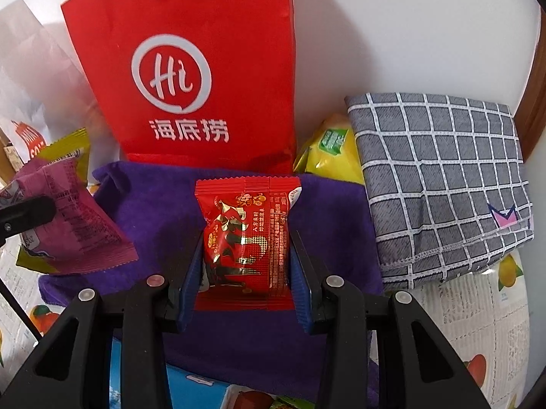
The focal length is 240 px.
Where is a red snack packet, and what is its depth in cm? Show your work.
Pixel: (247, 241)
Edge pixels: (203, 242), (289, 243)
Span in pixels = sqrt((289 - 203)^2 + (243 - 242)^2) = 86 px
Real span ≈ 3.9 cm
Depth = focal length * real span / span in pixels = 240 * 3.9 / 86 = 10.9 cm
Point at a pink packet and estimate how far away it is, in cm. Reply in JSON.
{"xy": [65, 218], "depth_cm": 12.2}
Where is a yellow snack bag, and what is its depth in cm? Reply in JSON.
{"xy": [332, 149], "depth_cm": 25.6}
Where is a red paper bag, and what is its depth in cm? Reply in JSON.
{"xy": [195, 43], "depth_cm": 16.9}
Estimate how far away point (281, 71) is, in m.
0.179
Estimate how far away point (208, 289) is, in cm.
9.9
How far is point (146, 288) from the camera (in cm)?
7.1
